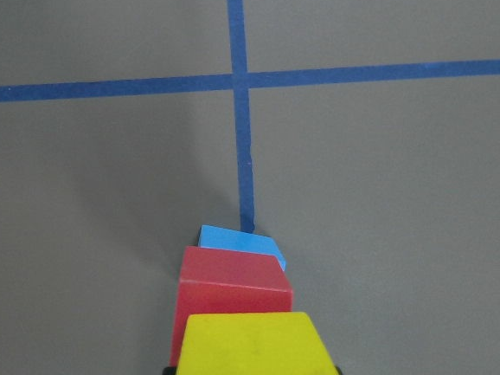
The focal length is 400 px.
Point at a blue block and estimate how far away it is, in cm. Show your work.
Location: (214, 236)
Edges: (201, 232), (282, 255)
Size in pixels = √((282 − 201)² + (255 − 232)²) = 84 px
True size ≈ 5.2 cm
Depth = focal length × true size ÷ size in pixels = 400 × 5.2 ÷ 84 = 24.8 cm
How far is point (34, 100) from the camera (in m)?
0.256
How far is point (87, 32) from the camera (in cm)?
25.3
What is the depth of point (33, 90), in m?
0.255
